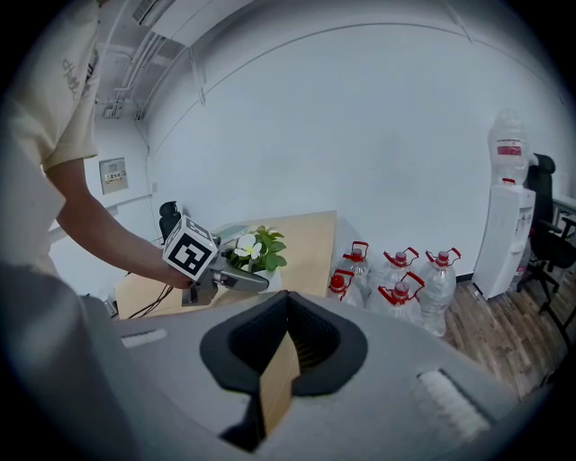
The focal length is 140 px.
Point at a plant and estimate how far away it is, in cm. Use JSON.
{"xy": [256, 250], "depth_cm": 24.5}
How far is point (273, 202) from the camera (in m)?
1.015
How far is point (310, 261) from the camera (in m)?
0.361
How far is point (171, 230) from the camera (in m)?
1.301
